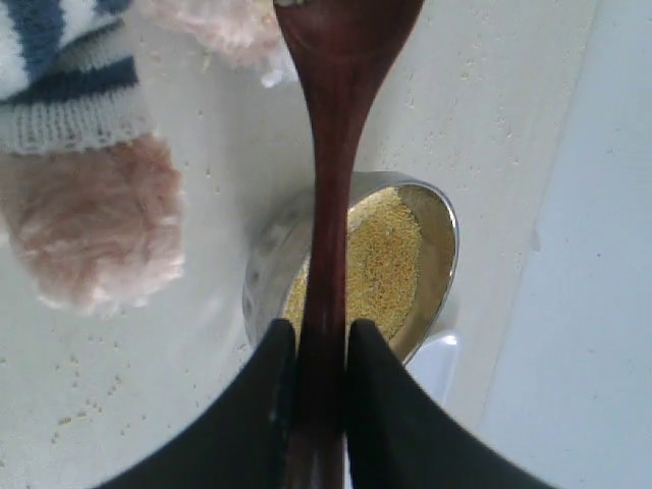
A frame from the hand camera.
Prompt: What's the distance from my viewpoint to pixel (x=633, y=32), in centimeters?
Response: 42.6 centimeters

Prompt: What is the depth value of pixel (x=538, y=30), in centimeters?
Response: 40.1 centimeters

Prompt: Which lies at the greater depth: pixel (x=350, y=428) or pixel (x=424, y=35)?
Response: pixel (x=424, y=35)

